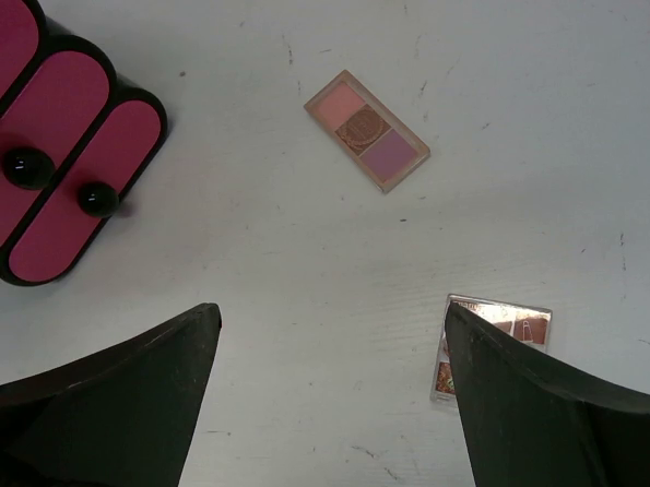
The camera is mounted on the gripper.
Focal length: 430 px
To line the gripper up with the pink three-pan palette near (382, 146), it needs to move 1.2 inches right.
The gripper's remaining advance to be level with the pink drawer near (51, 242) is 6.2 inches.
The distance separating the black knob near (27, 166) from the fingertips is 10.8 inches.
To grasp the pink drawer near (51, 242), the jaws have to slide left.
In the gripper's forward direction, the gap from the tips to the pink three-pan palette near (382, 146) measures 7.7 inches.
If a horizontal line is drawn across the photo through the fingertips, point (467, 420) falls below it.
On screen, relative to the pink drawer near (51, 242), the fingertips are lower.
